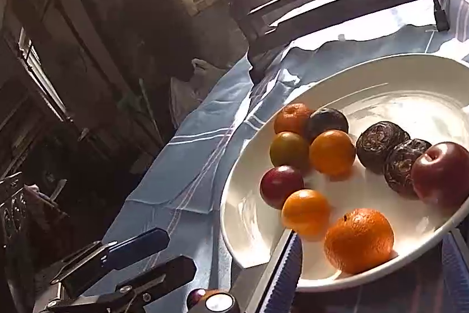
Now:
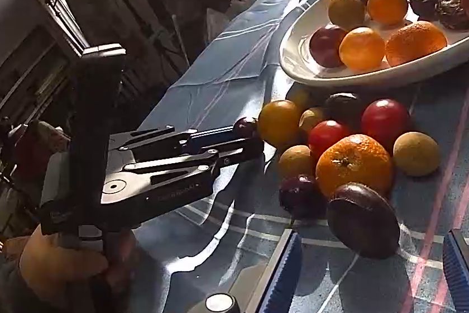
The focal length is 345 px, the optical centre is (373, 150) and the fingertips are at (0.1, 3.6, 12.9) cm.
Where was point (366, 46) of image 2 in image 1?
[309, 215]
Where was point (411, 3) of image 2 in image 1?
[358, 151]
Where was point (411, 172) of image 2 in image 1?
out of view
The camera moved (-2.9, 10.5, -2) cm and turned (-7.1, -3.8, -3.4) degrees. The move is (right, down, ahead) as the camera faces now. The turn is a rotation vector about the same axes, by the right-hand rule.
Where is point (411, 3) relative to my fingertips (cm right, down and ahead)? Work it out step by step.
In image 1: (358, 151)
Lens distortion: too large to triangulate
Depth: about 30.2 cm
Right of the camera: about 3.5 cm
Down from the camera: about -13.9 cm
Offset = (right, down, depth) - fingertips = (3.5, -13.9, 30.2) - (0.1, 3.6, 12.9) = (3.4, -17.5, 17.3) cm
Between the fingers? no
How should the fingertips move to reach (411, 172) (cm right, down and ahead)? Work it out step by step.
In image 1: out of view, so can't triangulate
Depth: about 18.8 cm
Right of the camera = (x - centre x) * depth / focal length = (411 - 373) * 18.8 / 345 = 2.1 cm
Down from the camera = (y - centre y) * depth / focal length = (172 - 150) * 18.8 / 345 = 1.2 cm
Offset = (right, down, depth) - fingertips = (2.1, 1.2, 18.8) - (0.1, 3.6, 12.9) = (2.0, -2.4, 5.9) cm
Between the fingers? no
